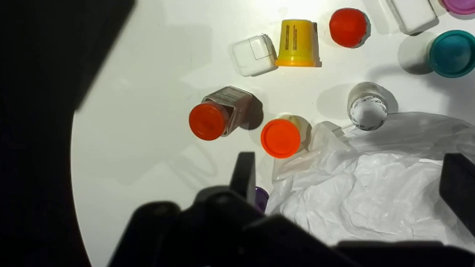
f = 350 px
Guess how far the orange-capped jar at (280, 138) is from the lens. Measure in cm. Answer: Approx. 44.3 centimetres.
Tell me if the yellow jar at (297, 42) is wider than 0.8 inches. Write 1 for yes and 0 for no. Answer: 1
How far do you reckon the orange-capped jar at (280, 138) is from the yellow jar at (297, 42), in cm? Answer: Approx. 12.1 centimetres.
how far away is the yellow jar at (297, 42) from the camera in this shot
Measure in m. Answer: Approx. 0.417 metres.
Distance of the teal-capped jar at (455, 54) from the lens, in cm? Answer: Approx. 37.6 centimetres.
